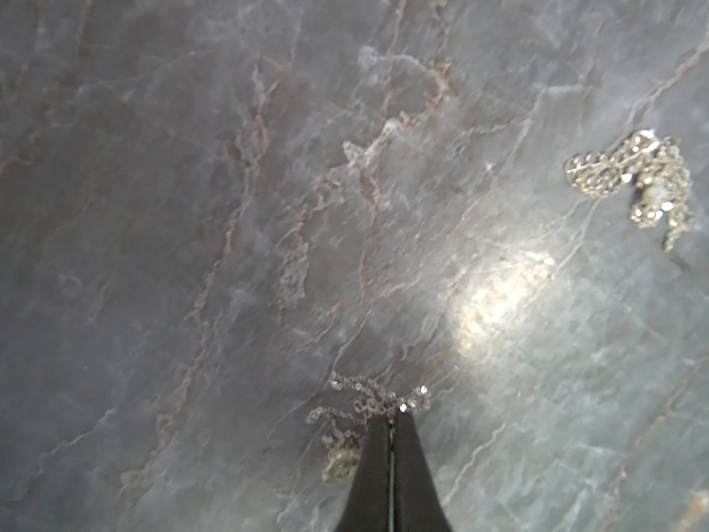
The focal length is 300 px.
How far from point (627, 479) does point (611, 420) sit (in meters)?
0.02

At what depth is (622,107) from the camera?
0.267 feet

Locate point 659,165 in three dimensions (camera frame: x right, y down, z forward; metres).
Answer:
(0.094, -0.029, 0.082)

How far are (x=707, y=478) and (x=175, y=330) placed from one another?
18.9cm

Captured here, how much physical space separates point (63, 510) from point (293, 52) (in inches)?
6.33

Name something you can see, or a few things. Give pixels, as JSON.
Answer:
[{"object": "thin silver necklace", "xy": [360, 405]}]

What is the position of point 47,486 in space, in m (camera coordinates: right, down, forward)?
(-0.103, 0.070, 0.113)

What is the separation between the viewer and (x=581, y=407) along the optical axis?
0.10 meters

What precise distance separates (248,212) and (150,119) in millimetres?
37

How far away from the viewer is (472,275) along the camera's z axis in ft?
0.30

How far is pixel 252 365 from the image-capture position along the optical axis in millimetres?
101

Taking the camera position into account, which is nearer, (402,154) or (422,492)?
(422,492)

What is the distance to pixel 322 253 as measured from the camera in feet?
0.31

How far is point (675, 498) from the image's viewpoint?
9.6 centimetres

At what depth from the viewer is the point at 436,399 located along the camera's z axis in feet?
0.32

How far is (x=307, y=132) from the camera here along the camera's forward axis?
9.0 centimetres

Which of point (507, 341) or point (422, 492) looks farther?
point (507, 341)
